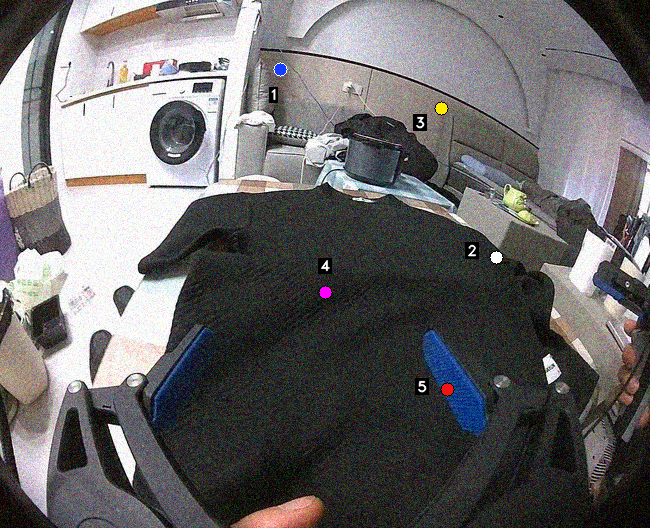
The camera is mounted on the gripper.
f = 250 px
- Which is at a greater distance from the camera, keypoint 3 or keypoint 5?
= keypoint 3
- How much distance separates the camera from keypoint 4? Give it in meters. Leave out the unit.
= 0.316
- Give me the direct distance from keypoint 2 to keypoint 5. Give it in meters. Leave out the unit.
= 0.592
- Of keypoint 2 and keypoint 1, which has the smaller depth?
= keypoint 2
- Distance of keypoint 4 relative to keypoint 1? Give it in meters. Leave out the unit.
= 2.801
